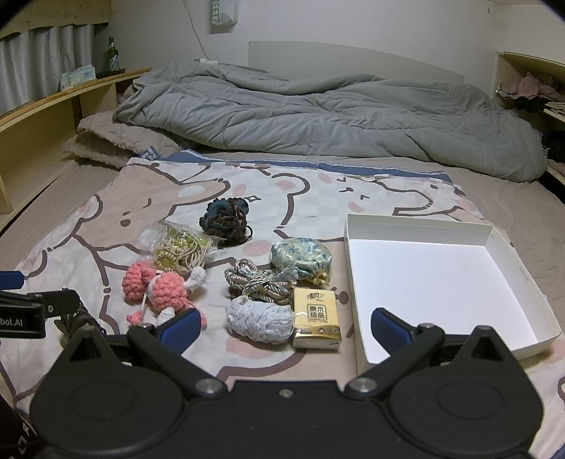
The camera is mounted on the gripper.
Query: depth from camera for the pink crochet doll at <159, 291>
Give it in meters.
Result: It's about 0.291 m away.
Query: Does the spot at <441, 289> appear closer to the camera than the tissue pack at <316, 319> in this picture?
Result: No.
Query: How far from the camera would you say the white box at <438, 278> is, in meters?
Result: It's 0.365 m away.
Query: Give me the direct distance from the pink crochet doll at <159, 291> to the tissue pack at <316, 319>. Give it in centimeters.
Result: I'd say 19.3 cm.
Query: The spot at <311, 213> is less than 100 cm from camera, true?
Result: Yes.
